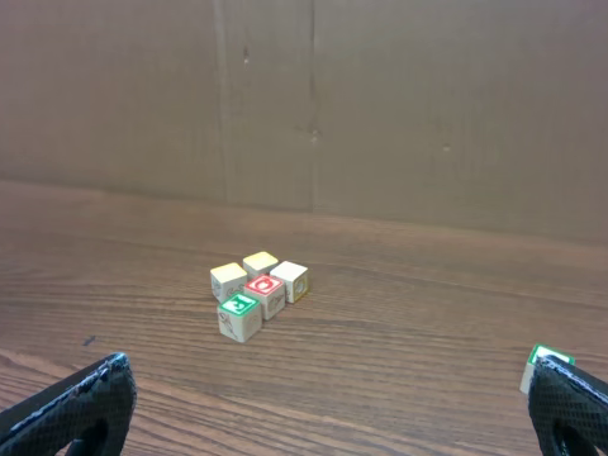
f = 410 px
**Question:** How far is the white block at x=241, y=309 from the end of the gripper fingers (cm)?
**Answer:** 29.4 cm from the fingertips.

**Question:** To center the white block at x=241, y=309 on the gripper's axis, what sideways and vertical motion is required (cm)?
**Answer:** You'd move 8.2 cm left and 15.4 cm down.

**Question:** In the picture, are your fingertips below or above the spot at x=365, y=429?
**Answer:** In the picture, the fingertips are above the spot at x=365, y=429.

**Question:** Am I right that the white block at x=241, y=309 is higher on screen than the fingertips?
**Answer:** Yes.

